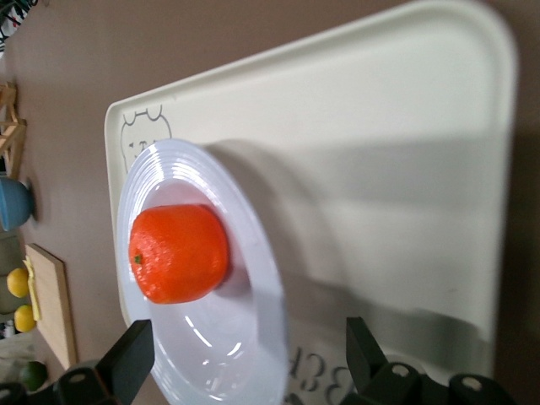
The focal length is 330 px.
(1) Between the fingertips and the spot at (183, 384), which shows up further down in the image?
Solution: the spot at (183, 384)
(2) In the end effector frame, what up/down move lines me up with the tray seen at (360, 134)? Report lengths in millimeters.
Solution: up 94
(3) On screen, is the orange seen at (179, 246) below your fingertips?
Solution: no
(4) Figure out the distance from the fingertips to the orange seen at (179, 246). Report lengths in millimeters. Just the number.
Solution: 77
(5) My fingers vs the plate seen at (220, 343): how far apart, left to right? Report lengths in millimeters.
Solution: left 31
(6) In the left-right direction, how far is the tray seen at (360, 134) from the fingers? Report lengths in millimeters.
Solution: right 55
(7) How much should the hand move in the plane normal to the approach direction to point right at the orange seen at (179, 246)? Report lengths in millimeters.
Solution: left 49, up 26
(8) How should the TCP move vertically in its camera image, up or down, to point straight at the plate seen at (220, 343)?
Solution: down
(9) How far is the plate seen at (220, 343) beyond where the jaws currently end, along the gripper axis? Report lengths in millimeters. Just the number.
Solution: 97
